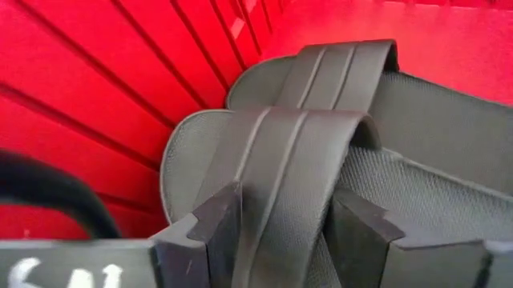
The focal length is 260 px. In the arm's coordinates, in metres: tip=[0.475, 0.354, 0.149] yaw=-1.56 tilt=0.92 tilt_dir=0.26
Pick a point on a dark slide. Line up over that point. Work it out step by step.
Dark slide: pixel (280, 160)
Where the gripper would land: (282, 191)
Error right in the picture ≈ 0.003 m
Error up in the picture ≈ 0.009 m
Picture right, in the arm's axes = (cos(yaw), sin(yaw)) = (cos(-1.56), sin(-1.56)) = (0.011, -1.000)
Picture up, in the arm's axes = (-sin(yaw), cos(yaw)) = (1.000, 0.011)
Move = error right × picture right + error up × picture up = 0.003 × (0.011, -1.000) + 0.009 × (1.000, 0.011) = (0.009, -0.003) m
Goal = tip + move = (0.475, 0.354) + (0.009, -0.003) = (0.484, 0.351) m
Distance to move = √(0.009² + (-0.003)²) = 0.009 m
Lined up already (within 0.02 m)? 0.009 < 0.02, so yes
